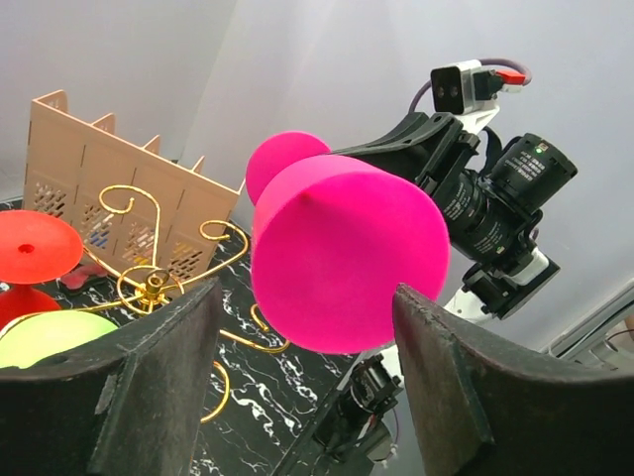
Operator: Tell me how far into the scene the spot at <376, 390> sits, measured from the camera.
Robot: Roughly 63.4 cm.
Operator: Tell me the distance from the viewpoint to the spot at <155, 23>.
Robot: The spot at <155, 23> sits about 80.1 cm away.
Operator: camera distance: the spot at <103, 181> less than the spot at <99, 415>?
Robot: No.
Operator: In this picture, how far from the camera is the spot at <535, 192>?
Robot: About 34.8 cm.
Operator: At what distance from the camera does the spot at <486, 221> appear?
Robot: 35.6 cm or so.
